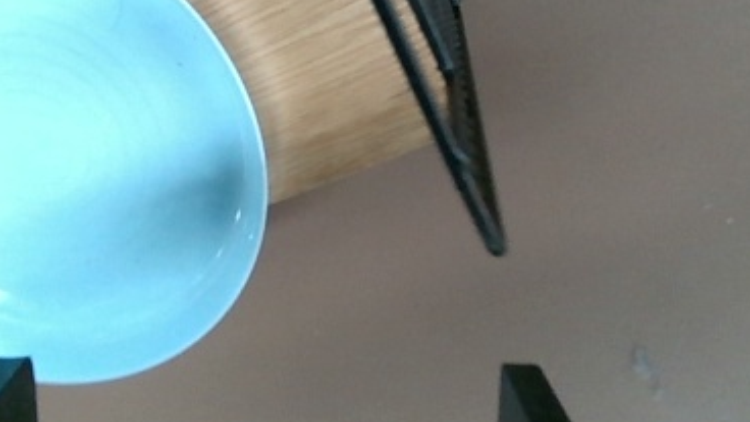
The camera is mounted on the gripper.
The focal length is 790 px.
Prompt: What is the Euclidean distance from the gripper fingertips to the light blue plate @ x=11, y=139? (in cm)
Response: 17.3 centimetres

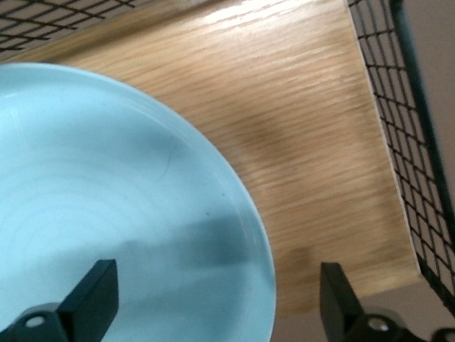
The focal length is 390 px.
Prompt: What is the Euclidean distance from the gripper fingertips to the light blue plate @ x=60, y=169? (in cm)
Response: 8.4 centimetres

